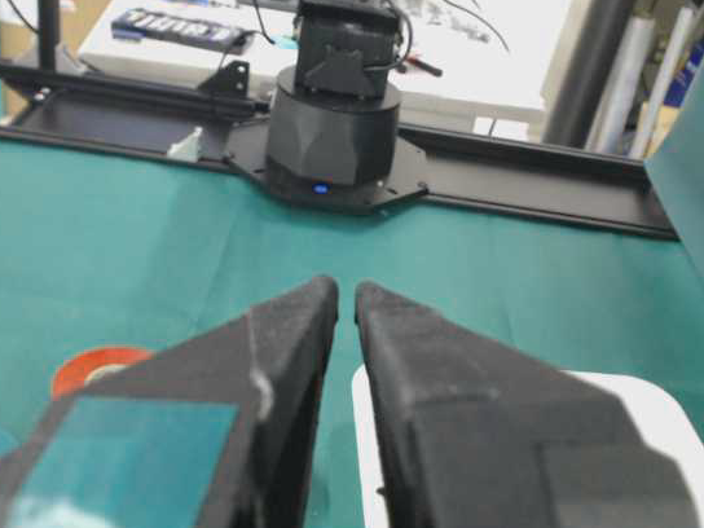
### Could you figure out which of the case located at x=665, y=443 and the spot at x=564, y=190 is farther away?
The spot at x=564, y=190

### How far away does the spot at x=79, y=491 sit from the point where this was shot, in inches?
About 3.1 in

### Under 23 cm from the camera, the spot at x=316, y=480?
Nope

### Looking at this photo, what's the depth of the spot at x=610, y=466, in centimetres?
About 7.9 cm

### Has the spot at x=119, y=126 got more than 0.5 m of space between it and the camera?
Yep

